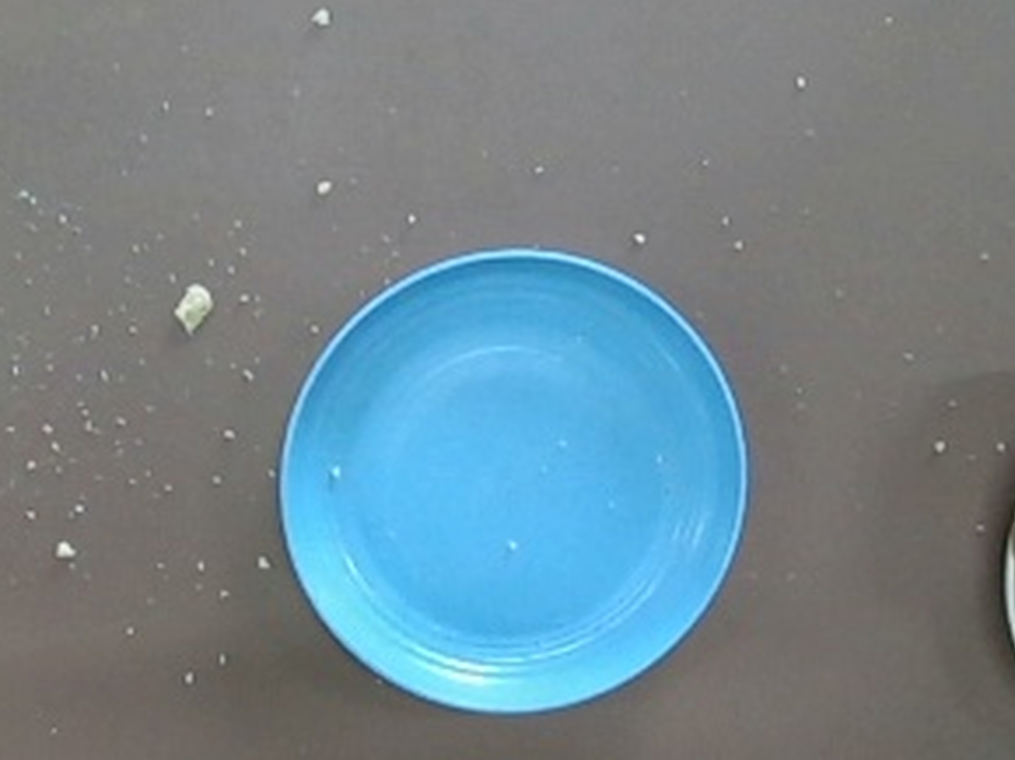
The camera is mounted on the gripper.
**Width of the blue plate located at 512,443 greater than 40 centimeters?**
no

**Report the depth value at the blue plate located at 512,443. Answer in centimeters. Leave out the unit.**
59.1

